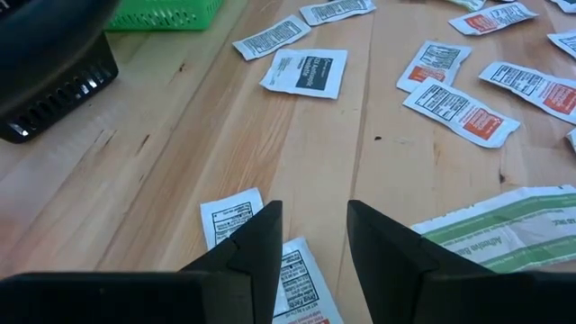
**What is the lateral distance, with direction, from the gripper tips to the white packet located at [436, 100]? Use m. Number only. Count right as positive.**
0.086

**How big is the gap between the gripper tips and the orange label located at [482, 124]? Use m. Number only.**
0.131

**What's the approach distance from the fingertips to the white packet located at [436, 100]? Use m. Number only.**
0.096

